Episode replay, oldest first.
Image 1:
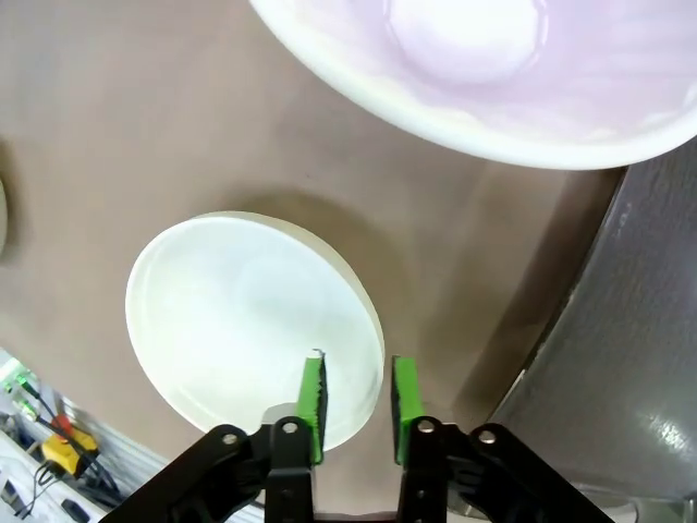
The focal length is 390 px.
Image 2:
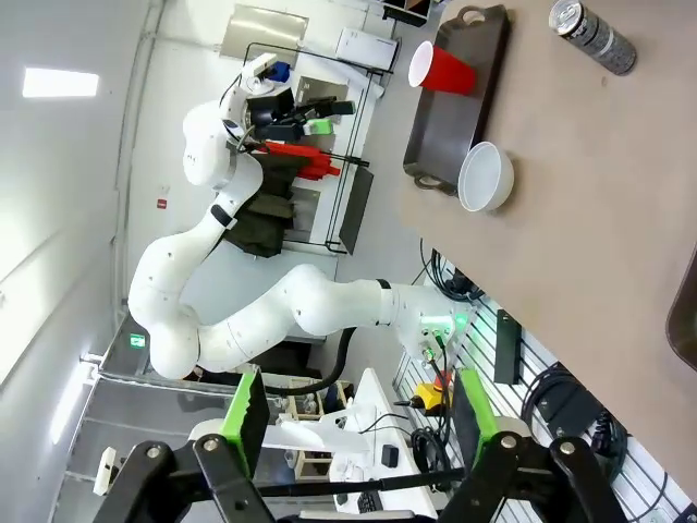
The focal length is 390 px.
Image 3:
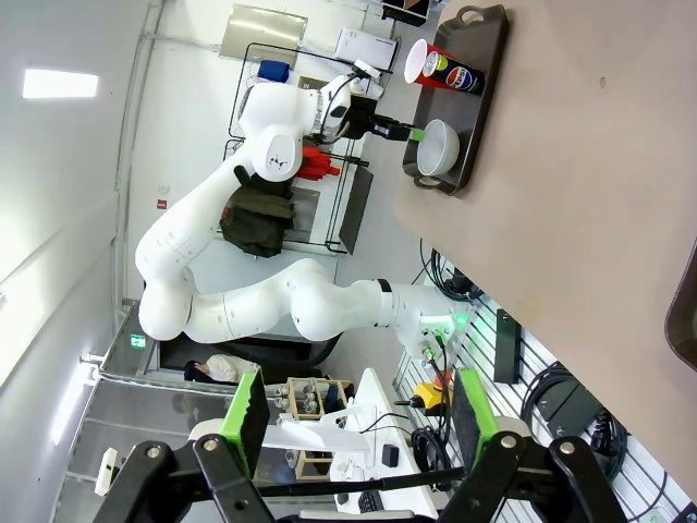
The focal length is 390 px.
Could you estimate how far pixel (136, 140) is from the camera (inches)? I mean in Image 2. About 141.0 inches.
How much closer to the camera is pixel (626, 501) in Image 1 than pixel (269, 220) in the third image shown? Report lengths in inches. 154.1 inches.
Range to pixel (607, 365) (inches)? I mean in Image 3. About 14.7 inches.
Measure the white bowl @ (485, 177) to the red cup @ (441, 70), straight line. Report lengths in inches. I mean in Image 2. About 8.8 inches.
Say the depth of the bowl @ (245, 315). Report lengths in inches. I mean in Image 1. About 7.2 inches.
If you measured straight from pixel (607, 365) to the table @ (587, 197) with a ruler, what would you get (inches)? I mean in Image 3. About 8.2 inches.
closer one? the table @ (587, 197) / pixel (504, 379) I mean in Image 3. The table @ (587, 197).
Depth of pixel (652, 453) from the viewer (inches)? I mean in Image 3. About 11.3 inches.
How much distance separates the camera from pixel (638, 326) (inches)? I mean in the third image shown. About 13.4 inches.
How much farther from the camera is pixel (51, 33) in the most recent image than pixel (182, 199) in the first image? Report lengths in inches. 63.2 inches.
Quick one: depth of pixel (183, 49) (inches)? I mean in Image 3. About 129.5 inches.
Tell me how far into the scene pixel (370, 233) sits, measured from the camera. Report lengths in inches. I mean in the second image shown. About 145.3 inches.
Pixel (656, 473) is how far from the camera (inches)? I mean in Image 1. About 7.9 inches.
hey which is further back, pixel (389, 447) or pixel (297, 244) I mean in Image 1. Pixel (389, 447).
